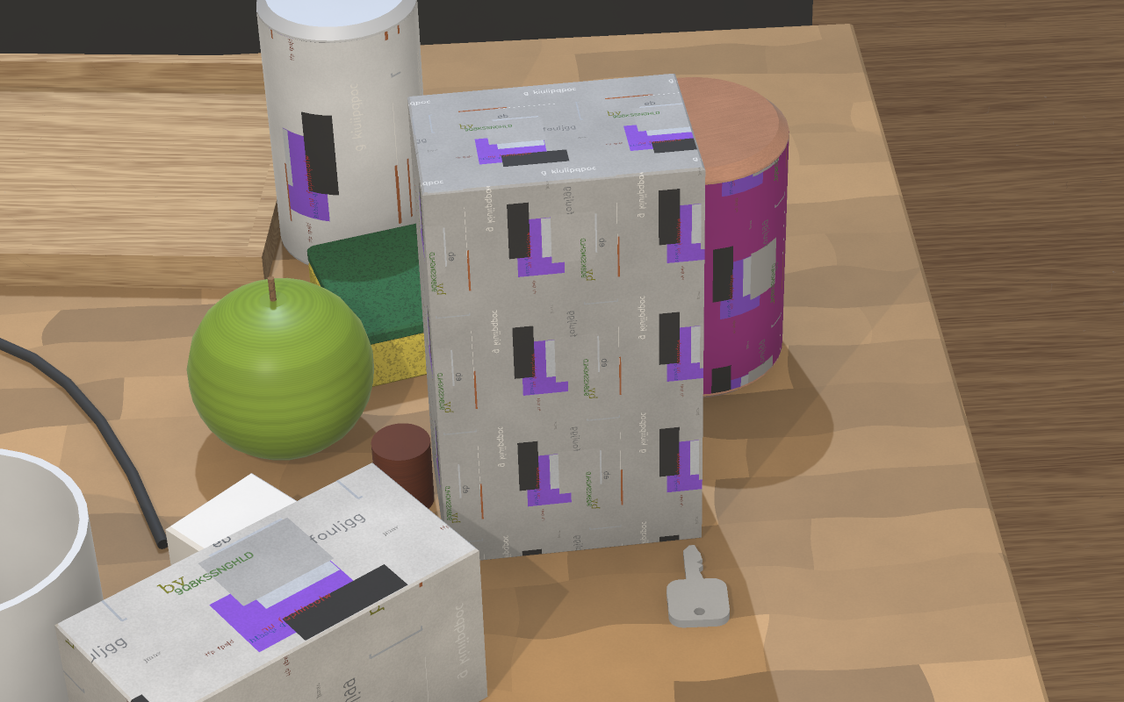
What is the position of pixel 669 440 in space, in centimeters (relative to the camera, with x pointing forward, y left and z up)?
(95.4, -3.9, -3.2)

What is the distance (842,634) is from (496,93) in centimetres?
23.0

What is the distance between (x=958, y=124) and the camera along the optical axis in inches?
116.14

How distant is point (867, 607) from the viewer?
95.2 cm

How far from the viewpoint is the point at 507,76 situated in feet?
4.12

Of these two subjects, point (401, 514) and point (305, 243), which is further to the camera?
point (305, 243)

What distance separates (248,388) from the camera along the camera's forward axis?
98.6 cm

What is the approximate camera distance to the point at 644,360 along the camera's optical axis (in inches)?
36.63

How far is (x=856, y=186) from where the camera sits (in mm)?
1172

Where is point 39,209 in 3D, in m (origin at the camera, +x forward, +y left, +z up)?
(1.168, 0.233, 0.063)

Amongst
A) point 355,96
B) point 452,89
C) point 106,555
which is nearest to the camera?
point 106,555

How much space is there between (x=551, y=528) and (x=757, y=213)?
14.6 centimetres

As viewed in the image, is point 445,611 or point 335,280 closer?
point 445,611

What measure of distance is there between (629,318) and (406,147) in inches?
8.42

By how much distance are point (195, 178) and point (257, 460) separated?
203mm

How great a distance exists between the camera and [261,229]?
112.6 centimetres

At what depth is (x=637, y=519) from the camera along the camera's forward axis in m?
0.97
